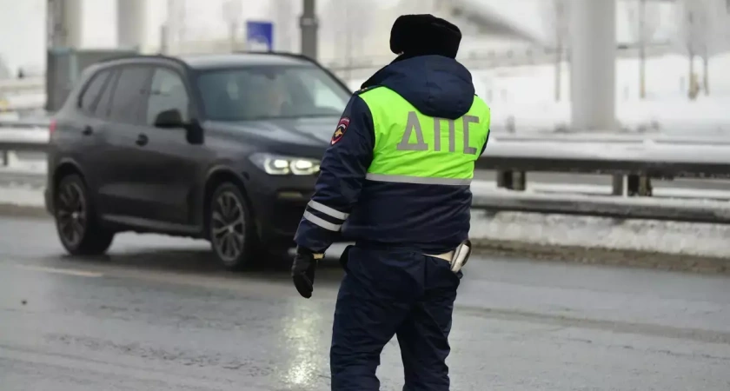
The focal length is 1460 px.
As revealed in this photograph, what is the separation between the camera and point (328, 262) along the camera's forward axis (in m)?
12.1

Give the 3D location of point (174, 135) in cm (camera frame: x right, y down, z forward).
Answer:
(-155, -49, 1185)

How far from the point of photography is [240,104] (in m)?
11.9

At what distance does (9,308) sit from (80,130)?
3489 millimetres

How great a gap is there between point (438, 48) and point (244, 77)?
7.34 m

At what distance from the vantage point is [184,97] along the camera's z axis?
39.3 feet

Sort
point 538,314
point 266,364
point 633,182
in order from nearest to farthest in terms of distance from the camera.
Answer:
point 266,364, point 538,314, point 633,182

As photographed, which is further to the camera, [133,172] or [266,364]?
[133,172]

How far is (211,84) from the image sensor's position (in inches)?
471

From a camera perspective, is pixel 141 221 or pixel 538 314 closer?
pixel 538 314

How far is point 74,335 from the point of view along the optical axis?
28.0 ft

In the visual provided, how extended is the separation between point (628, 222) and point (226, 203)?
4261mm

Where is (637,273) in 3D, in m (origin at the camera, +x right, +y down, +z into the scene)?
(2.14, 0.61, 11.48)

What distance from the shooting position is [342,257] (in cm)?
500

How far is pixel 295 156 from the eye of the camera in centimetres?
1093

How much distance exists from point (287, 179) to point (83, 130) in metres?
2.76

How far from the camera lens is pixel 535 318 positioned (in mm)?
9195

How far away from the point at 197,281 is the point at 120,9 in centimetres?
4034

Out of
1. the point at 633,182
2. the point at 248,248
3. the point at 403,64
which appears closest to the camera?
the point at 403,64

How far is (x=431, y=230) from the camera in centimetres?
488

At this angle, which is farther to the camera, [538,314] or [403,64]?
[538,314]

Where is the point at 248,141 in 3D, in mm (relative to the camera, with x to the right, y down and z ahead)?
(-886, -415, 11180)

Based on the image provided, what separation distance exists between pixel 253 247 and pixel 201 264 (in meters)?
1.16
